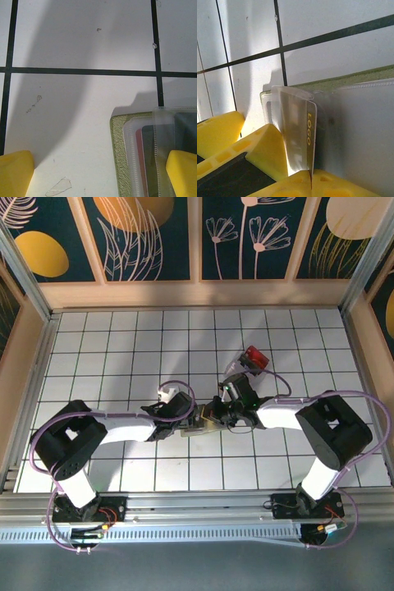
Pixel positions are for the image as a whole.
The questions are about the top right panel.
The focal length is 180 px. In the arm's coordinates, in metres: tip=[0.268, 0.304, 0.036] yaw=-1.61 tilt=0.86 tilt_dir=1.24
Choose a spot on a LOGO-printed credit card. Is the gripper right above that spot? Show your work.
LOGO-printed credit card: pixel (309, 134)
Where the gripper would land: (335, 167)
Offset right in the picture ≈ -0.010 m
Offset up in the picture ≈ 0.020 m
Picture right, in the arm's axes = (cos(yaw), sin(yaw)) = (cos(-1.61), sin(-1.61)) = (-0.039, -0.999)
Picture up, in the arm's axes = (-sin(yaw), cos(yaw)) = (0.999, -0.039)
Move = offset right × picture right + offset up × picture up = -0.010 × (-0.039, -0.999) + 0.020 × (0.999, -0.039) = (0.020, 0.009) m
New position = tip + move = (0.268, 0.304) + (0.020, 0.009) = (0.288, 0.313) m
Distance to move = √(0.020² + 0.009²) = 0.022 m
Lined up (within 0.02 m)? 0.022 ≥ 0.02, so no
